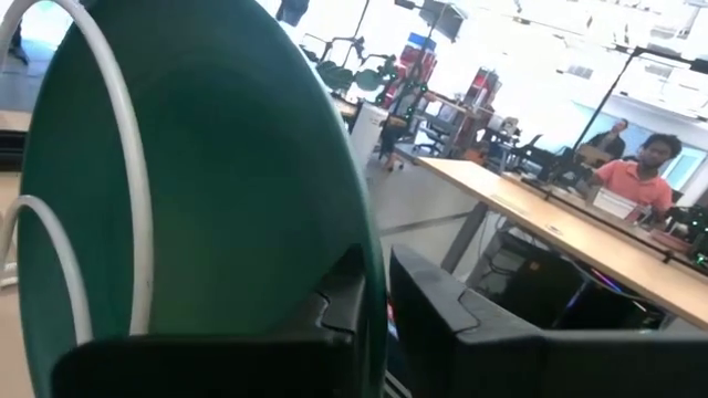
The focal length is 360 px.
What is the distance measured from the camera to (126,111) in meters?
0.094

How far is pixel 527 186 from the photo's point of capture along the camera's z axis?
2.160m

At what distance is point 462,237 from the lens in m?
1.972

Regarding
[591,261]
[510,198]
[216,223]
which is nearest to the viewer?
[216,223]

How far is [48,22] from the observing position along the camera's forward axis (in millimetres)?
3148

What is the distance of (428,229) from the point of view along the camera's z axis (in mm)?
3080

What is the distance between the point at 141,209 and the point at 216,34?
6.2cm

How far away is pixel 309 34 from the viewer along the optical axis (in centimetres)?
367.9

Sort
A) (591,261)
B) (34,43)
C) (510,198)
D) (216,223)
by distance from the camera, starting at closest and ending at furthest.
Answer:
(216,223) → (591,261) → (510,198) → (34,43)

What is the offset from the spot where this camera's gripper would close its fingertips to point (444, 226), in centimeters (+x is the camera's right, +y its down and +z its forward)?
(83.4, 25.2, 320.9)

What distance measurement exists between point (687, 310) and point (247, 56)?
5.287ft

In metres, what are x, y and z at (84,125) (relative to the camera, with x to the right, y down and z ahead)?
(-0.118, -0.031, 0.157)

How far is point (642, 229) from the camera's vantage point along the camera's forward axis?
2.045 m

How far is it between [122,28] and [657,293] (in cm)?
162.2

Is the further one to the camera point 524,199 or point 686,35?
point 686,35

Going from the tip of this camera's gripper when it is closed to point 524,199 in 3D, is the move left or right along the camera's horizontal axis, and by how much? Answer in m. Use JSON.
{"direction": "right", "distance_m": 0.871}

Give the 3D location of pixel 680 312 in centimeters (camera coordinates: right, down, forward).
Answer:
(107.5, 37.9, 116.6)

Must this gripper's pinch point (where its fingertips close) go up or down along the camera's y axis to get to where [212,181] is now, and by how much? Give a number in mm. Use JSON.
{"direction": "up", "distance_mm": 24}

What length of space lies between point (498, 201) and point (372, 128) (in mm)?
670

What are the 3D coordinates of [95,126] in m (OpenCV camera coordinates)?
(-0.112, -0.031, 0.156)

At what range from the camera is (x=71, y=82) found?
15.3cm

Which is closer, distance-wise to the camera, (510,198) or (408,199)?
(510,198)

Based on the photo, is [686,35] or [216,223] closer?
[216,223]

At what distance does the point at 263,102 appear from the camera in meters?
0.117

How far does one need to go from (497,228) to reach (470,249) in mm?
192

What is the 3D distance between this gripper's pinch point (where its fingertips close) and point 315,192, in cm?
3.0

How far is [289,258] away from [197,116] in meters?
0.065
